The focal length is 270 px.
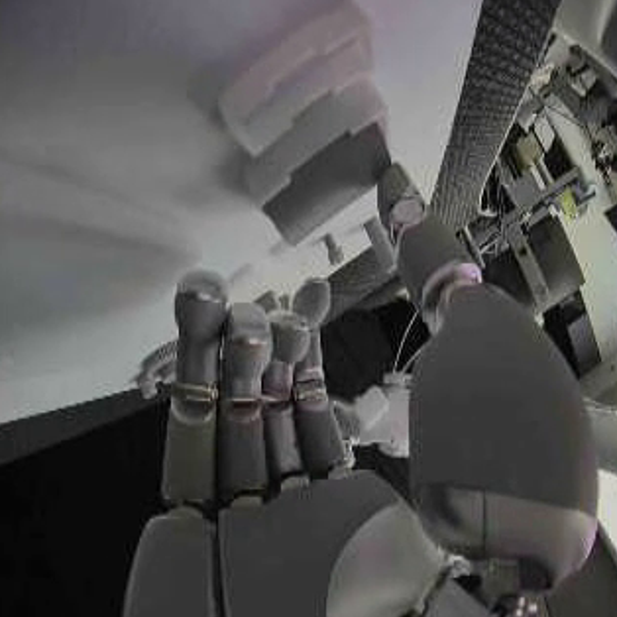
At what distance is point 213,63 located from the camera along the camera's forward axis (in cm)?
6.8

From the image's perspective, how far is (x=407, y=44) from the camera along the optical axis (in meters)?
0.089

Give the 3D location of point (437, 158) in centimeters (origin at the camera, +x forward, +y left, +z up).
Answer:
(20.0, -10.9, 10.8)

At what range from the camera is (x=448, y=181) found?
27.7cm

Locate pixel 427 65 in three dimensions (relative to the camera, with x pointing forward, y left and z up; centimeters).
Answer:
(10.4, -5.6, 10.0)

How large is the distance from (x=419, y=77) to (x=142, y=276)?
0.557 ft

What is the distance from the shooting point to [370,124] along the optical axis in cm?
10.4

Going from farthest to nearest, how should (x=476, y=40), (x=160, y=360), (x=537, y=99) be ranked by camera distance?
(x=537, y=99) > (x=160, y=360) > (x=476, y=40)

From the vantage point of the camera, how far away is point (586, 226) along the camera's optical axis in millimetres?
1915

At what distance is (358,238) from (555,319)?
4137mm

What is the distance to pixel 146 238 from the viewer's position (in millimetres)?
114

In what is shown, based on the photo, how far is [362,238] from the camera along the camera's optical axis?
28.3cm

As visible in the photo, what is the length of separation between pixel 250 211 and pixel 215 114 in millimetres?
62

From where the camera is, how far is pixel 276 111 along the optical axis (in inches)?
3.62

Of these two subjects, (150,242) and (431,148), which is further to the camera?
(431,148)

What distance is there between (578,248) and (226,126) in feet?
12.501

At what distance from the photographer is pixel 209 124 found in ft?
0.286

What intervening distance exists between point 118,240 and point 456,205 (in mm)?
453

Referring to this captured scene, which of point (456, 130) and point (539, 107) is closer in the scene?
point (456, 130)

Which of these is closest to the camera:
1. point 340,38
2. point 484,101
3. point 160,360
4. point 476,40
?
point 340,38

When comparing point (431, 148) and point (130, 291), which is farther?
point (431, 148)

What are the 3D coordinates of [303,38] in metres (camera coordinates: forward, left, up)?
(0.073, 0.005, 0.073)

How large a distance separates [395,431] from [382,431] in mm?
21
